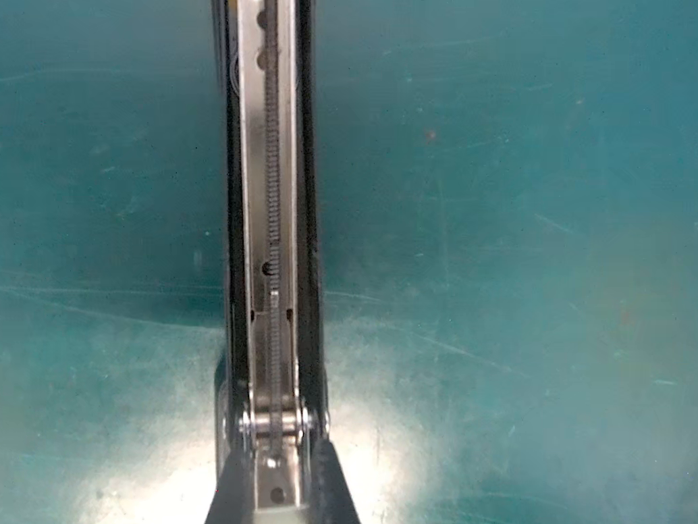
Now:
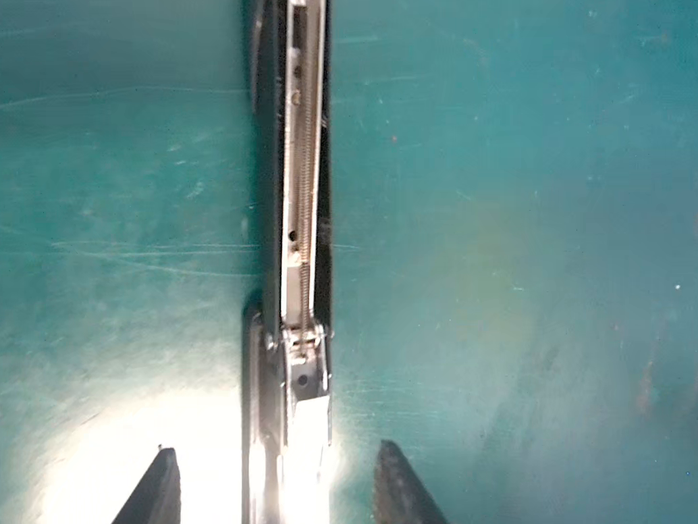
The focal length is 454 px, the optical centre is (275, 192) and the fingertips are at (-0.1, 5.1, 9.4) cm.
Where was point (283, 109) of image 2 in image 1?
[237, 78]
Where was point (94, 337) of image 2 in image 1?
out of view
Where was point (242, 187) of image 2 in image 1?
[195, 205]
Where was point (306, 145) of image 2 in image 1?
[279, 130]
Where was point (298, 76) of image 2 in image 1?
[262, 26]
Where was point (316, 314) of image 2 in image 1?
[302, 391]
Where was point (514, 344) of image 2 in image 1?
[660, 473]
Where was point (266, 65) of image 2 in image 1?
[217, 17]
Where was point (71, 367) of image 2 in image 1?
out of view
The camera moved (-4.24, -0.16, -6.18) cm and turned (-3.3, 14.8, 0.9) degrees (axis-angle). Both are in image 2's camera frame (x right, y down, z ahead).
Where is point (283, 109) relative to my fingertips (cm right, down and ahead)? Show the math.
Same point in image 1: (237, 78)
Lens distortion: small
Corrected for the turn = (237, 78) rotated by (3.3, -14.8, -0.9) degrees = (109, 44)
Parallax in x = 109 - 283 = -174 px
Pixels from centre = 109 - 275 = -166 px
Depth = (focal length * move right - pixels from centre * move ahead) / parallax = (454 * (-4.24) - (-166) * (-6.18)) / (-174) = (-1924.96 - 1025.88) / (-174) = -2950.84 / (-174) = 17.0 cm
Right of the camera ~ 0.3 cm
Down from the camera ~ -2.9 cm
From the fingertips = (right, down, depth) - fingertips = (0.3, -2.9, 17.0) - (-0.1, 5.1, 9.4) = (0.4, -8.0, 7.6) cm
Between the fingers? no
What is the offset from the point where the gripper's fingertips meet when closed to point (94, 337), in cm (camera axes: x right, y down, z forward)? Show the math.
Same point in image 1: out of view, so can't triangulate
Depth ~ 17.1 cm
Right of the camera ~ -6.8 cm
Down from the camera ~ 5.1 cm
From the fingertips = (right, down, depth) - fingertips = (-6.8, 5.1, 17.1) - (-0.1, 5.1, 9.4) = (-6.7, 0.0, 7.7) cm
Between the fingers? no
